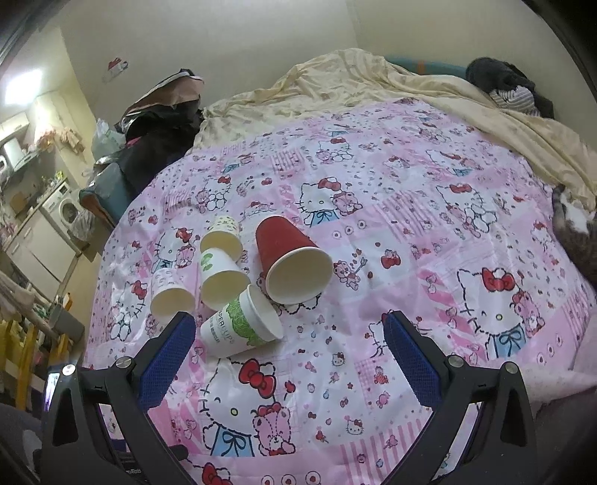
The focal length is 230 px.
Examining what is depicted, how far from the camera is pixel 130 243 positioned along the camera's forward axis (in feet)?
1.595

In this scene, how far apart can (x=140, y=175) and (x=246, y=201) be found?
48.2cm

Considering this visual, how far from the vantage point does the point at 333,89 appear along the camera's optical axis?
3.420 feet

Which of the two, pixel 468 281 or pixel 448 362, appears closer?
pixel 448 362

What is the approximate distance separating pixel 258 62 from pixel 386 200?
5.035 feet

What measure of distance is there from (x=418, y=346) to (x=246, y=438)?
0.711 feet

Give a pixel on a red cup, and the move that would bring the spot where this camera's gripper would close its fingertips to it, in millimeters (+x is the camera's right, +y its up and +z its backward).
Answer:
[291,261], offset (2, 22, -130)

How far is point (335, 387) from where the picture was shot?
20.5 centimetres

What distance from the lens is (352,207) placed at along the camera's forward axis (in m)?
0.385

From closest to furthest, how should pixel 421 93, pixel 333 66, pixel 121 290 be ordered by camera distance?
pixel 121 290
pixel 421 93
pixel 333 66

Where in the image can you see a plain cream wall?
(261, 40)

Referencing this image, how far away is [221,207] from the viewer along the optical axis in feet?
1.715

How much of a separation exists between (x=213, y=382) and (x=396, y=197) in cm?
39.8

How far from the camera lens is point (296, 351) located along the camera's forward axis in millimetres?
252

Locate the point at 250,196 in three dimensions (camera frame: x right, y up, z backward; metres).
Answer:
(-0.087, 0.119, -0.513)

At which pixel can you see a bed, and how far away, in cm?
(428, 208), 32.4 cm

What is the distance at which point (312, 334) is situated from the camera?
267 mm

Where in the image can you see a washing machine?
(65, 208)

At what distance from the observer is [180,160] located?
2.338ft

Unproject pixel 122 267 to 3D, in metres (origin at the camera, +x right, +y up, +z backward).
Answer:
(-0.380, -0.044, -0.426)

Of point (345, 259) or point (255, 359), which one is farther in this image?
point (345, 259)
